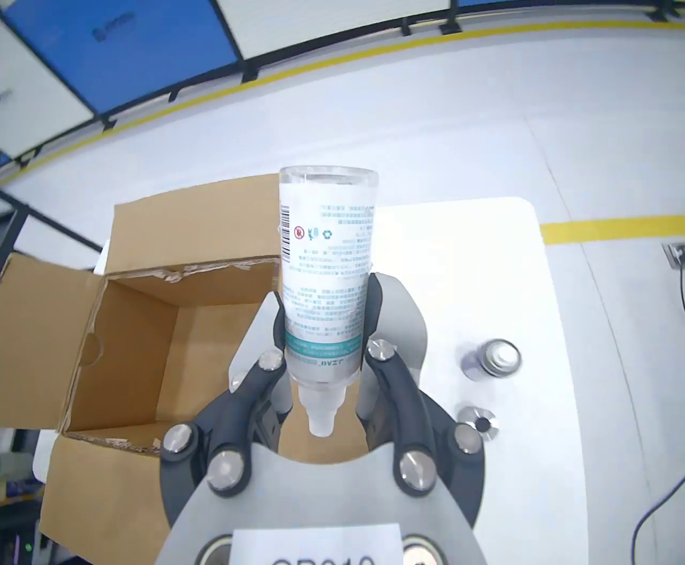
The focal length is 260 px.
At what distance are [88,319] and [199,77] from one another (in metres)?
2.49

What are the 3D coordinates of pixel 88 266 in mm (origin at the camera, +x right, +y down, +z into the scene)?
(-1438, -77, 1479)

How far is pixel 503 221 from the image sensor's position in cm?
43.5

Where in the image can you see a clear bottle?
(326, 241)

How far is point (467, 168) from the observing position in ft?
3.96

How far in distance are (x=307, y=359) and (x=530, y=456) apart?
0.39m

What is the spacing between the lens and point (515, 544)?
27.9 cm

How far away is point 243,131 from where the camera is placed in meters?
1.72

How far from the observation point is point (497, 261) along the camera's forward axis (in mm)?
413

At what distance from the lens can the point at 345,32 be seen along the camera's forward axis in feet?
5.63

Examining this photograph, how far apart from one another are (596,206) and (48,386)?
1692mm

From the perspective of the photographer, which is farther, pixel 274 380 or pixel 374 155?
pixel 374 155

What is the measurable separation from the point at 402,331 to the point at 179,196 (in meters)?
0.41

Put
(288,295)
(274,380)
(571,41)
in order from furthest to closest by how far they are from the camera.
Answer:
(571,41) > (288,295) > (274,380)

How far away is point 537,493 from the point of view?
0.29 meters

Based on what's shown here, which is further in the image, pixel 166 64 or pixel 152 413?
pixel 166 64

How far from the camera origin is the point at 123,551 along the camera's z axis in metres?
0.22

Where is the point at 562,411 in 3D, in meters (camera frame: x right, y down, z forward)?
(0.306, 0.174, 0.320)
